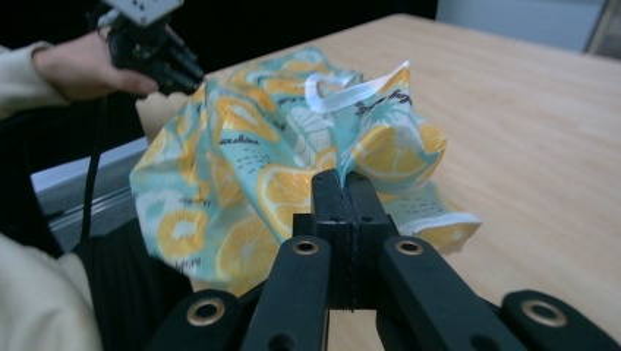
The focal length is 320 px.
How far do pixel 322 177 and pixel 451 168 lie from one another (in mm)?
254

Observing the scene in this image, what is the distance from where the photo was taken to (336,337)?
205 mm

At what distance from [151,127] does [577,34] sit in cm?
148.7

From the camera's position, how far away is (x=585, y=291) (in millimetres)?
213

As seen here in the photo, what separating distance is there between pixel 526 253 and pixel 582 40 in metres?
1.38

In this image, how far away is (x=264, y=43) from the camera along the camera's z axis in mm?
1179

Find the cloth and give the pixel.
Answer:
(271, 168)

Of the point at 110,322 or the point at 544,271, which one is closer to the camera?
the point at 544,271

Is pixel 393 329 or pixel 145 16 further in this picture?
pixel 145 16

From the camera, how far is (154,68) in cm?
35.0

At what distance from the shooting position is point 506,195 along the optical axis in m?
0.29

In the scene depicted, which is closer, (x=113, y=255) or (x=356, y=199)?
(x=356, y=199)

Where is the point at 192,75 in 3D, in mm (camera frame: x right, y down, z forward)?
(-141, -123, 384)

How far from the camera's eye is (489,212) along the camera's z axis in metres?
0.28

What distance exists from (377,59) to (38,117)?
52.0 centimetres

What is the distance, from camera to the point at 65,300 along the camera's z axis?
0.25 metres

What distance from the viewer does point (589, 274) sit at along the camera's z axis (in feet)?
0.73

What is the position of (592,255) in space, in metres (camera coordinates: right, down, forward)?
(0.209, 0.058, 0.233)
